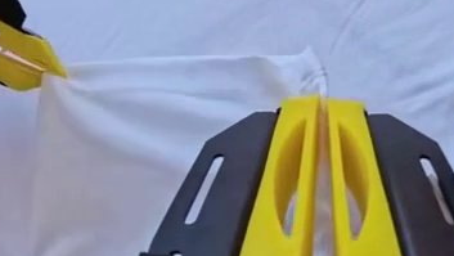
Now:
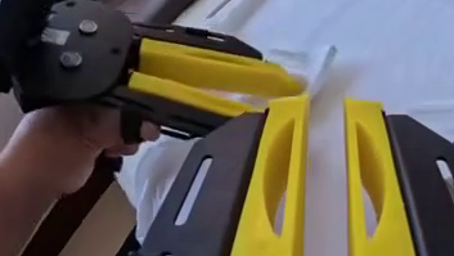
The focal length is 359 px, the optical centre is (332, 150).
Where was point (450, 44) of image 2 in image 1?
out of view
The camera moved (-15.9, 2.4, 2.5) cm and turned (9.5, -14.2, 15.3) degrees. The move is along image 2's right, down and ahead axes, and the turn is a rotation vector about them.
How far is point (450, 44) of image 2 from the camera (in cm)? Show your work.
Same point in image 1: out of view, so can't triangulate
Depth ≈ 26.4 cm
